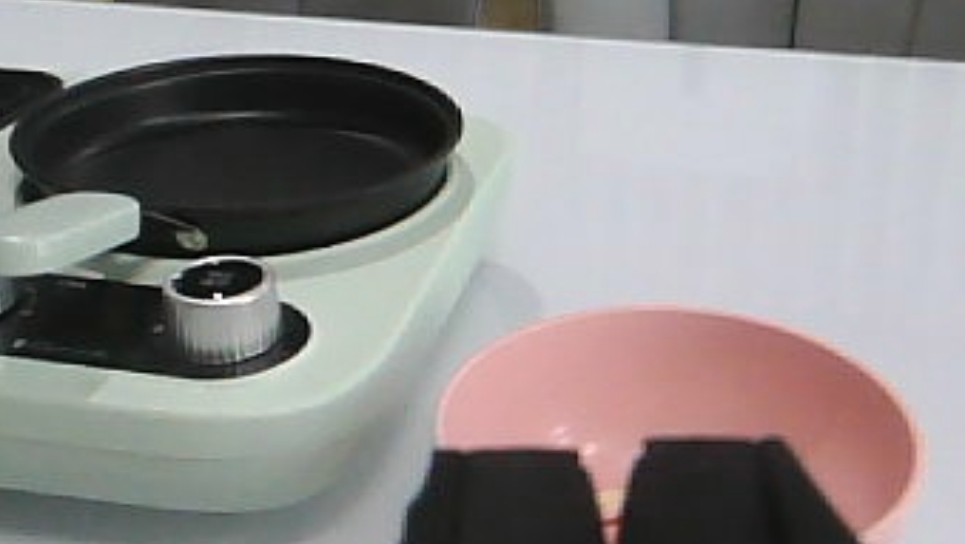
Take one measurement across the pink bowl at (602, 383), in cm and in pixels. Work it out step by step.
Physical span: about 13.1 cm
Opposite edges: (443, 404), (917, 434)
Span in pixels = sqrt((917 - 443)^2 + (434 - 404)^2) = 475 px
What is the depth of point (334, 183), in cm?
53.5
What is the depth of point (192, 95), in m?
0.586
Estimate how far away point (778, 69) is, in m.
0.873
